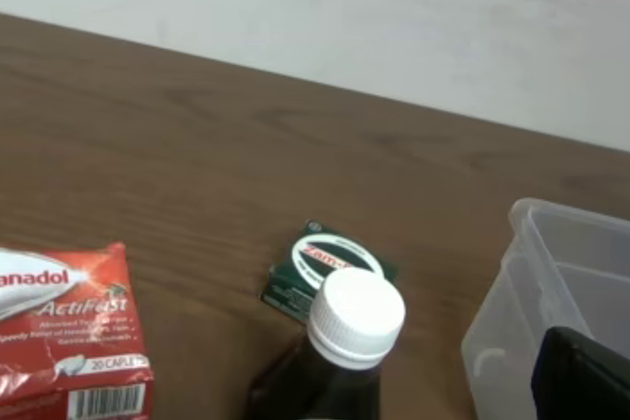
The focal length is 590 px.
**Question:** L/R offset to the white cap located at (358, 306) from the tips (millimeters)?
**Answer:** Right by 38 mm

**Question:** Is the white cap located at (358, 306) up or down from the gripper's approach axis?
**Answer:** Down

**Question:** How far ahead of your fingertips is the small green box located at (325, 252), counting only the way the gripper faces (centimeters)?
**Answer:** 21.8 cm

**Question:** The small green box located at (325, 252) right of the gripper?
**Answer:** Yes

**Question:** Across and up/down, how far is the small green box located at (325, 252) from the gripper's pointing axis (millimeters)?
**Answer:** Right by 48 mm and down by 133 mm

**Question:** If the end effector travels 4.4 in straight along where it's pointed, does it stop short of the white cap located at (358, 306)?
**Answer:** No

